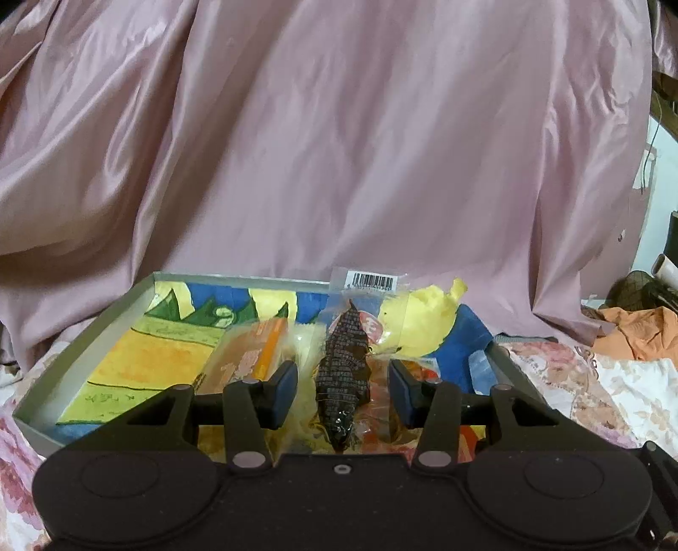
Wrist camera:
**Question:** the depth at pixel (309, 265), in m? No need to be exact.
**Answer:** 0.41 meters

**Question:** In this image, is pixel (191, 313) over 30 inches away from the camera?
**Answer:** nope

